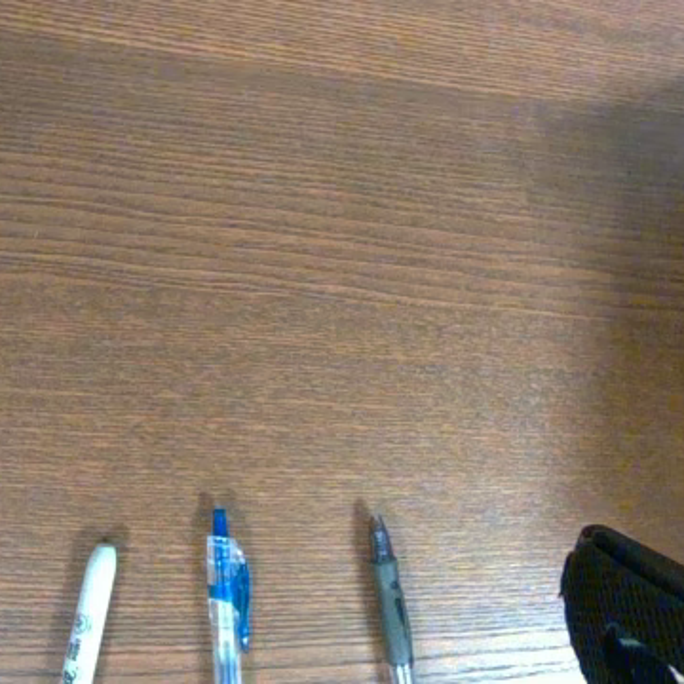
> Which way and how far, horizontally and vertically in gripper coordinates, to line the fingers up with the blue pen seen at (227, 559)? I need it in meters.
Left by 0.019m, down by 0.106m
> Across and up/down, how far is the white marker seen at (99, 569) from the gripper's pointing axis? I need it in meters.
Left by 0.066m, down by 0.105m
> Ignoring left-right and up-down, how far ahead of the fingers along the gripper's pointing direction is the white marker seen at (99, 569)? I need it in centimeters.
Approximately 9.9cm
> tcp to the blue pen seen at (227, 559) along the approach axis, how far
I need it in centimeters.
Approximately 10.5cm
